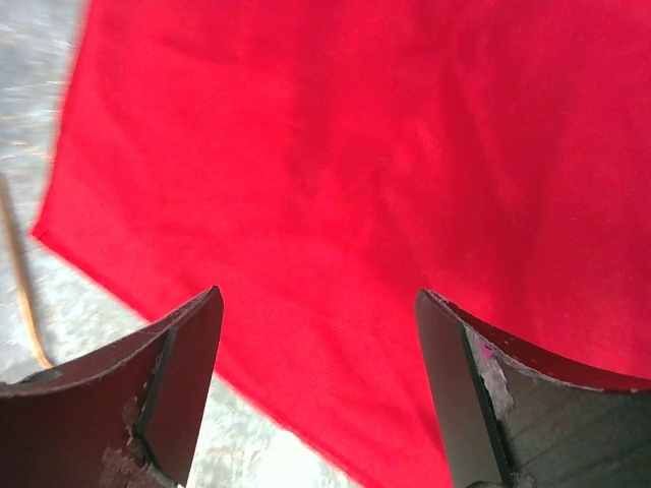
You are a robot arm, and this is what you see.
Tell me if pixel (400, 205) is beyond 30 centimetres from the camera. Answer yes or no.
no
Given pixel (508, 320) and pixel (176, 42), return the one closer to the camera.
pixel (508, 320)
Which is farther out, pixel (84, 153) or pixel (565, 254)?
pixel (84, 153)
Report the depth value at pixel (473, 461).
9.6 centimetres
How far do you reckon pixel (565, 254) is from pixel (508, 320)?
4.1 centimetres
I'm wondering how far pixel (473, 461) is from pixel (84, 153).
30.3 centimetres
